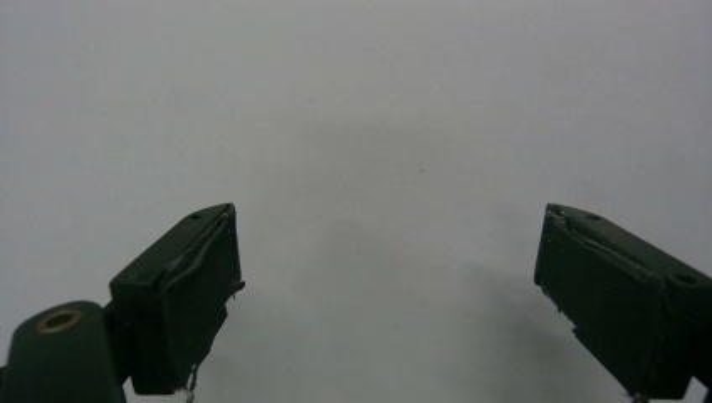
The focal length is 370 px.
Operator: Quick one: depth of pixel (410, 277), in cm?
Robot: 12.3 cm
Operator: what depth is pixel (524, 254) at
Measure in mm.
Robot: 125 mm
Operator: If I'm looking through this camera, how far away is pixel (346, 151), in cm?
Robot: 15.2 cm
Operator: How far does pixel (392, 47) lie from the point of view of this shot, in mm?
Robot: 185 mm
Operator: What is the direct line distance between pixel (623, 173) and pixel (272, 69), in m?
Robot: 0.160 m
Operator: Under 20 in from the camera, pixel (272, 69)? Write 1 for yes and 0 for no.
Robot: 1
